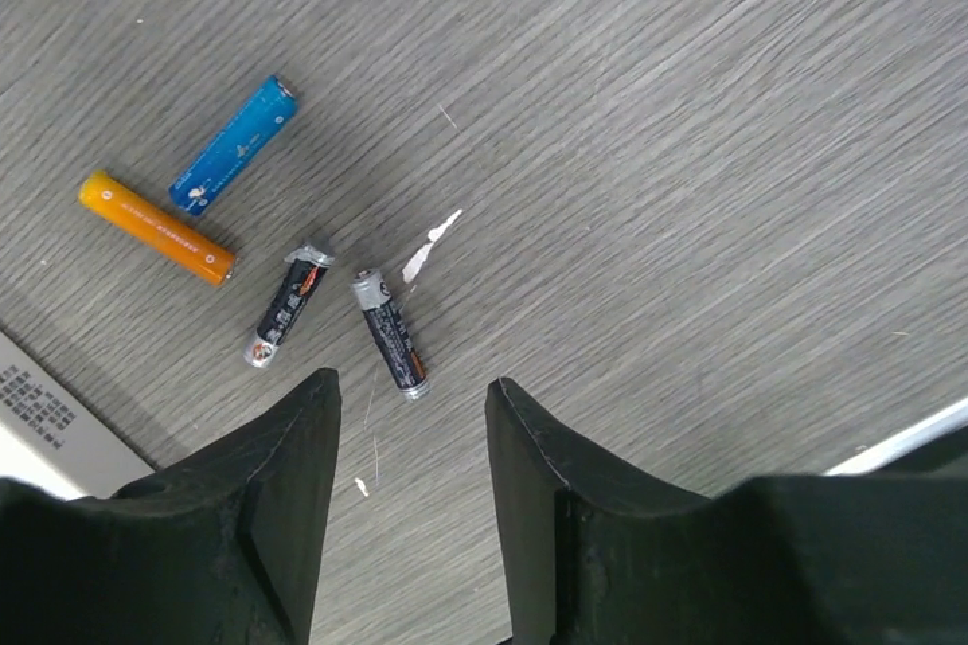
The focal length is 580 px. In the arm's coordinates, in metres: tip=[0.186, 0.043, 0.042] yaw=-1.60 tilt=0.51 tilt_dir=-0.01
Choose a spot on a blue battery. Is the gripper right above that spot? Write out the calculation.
Blue battery: pixel (268, 110)
Going straight down, the gripper lands at: (415, 345)
Gap right in the image ~ -0.037 m
Gap up in the image ~ 0.067 m
Image right, in the arm's axes = (cos(yaw), sin(yaw)) = (cos(-1.60), sin(-1.60)) = (-0.029, -1.000)
Image up, in the arm's axes = (-sin(yaw), cos(yaw)) = (1.000, -0.029)
Move = gap right * image right + gap up * image up = -0.037 * (-0.029, -1.000) + 0.067 * (1.000, -0.029) = (0.068, 0.035) m
Goal = tip + move = (0.186, 0.043) + (0.068, 0.035) = (0.254, 0.078) m
Length of the move = sqrt(0.068**2 + 0.035**2) = 0.076 m
Lined up (within 0.02 m)? 0.076 >= 0.02, so no
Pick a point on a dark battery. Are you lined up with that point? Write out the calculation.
Dark battery: pixel (383, 319)
Going straight down, the gripper lands at: (415, 345)
Gap right in the image ~ -0.008 m
Gap up in the image ~ 0.010 m
Image right, in the arm's axes = (cos(yaw), sin(yaw)) = (cos(-1.60), sin(-1.60)) = (-0.029, -1.000)
Image up, in the arm's axes = (-sin(yaw), cos(yaw)) = (1.000, -0.029)
Move = gap right * image right + gap up * image up = -0.008 * (-0.029, -1.000) + 0.010 * (1.000, -0.029) = (0.010, 0.008) m
Goal = tip + move = (0.186, 0.043) + (0.010, 0.008) = (0.196, 0.051) m
Length of the move = sqrt(0.010**2 + 0.008**2) = 0.013 m
Lined up (within 0.02 m)? 0.013 < 0.02, so yes
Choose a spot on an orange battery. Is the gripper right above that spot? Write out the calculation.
Orange battery: pixel (109, 200)
Going straight down, the gripper lands at: (415, 345)
Gap right in the image ~ -0.081 m
Gap up in the image ~ 0.045 m
Image right, in the arm's axes = (cos(yaw), sin(yaw)) = (cos(-1.60), sin(-1.60)) = (-0.029, -1.000)
Image up, in the arm's axes = (-sin(yaw), cos(yaw)) = (1.000, -0.029)
Move = gap right * image right + gap up * image up = -0.081 * (-0.029, -1.000) + 0.045 * (1.000, -0.029) = (0.047, 0.080) m
Goal = tip + move = (0.186, 0.043) + (0.047, 0.080) = (0.233, 0.123) m
Length of the move = sqrt(0.047**2 + 0.080**2) = 0.093 m
Lined up (within 0.02 m)? 0.093 >= 0.02, so no
